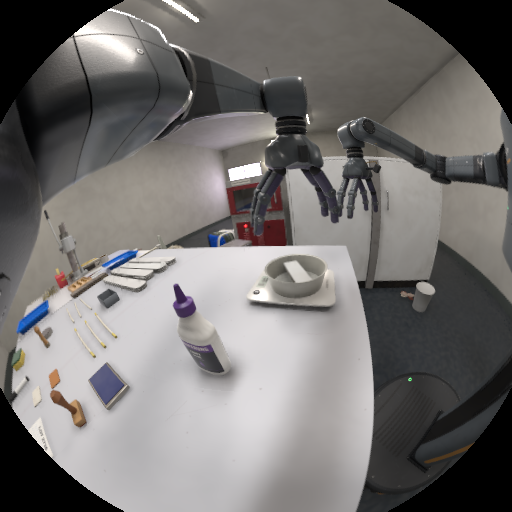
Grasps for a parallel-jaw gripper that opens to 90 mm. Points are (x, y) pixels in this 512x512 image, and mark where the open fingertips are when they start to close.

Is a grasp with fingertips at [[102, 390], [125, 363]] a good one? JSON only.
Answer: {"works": false, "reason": "finger_hits_object"}

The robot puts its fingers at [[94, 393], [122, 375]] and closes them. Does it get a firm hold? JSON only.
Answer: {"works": true}

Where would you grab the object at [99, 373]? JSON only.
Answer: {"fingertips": [[96, 397], [120, 372]]}

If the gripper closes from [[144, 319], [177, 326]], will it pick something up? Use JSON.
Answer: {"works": false, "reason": "misses"}

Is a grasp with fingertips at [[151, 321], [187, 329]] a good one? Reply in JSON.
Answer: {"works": false, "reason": "misses"}

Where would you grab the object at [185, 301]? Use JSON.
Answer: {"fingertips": [[176, 316], [193, 295]]}

